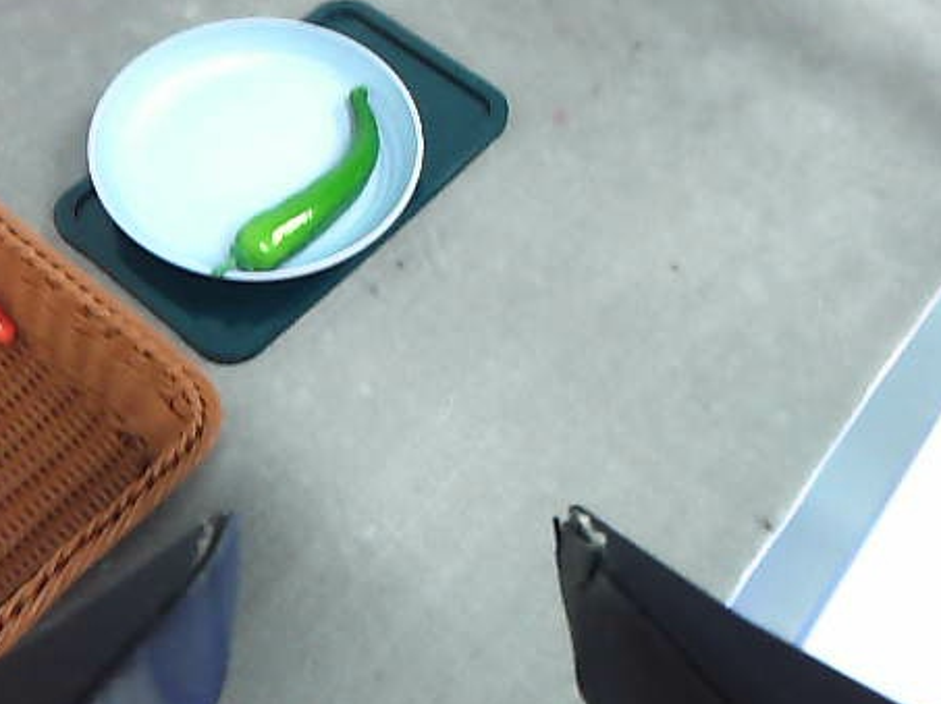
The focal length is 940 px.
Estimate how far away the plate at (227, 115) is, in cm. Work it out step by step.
True size: about 20.1 cm
Edges: (93, 176), (419, 122)
Apparent size = sqrt((419 - 93)^2 + (176 - 122)^2) = 330 px
Depth = focal length * true size / apparent size = 940 * 20.1 / 330 = 57.3 cm
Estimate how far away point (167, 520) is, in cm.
47.9
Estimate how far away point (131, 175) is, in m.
0.583
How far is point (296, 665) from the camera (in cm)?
44.8
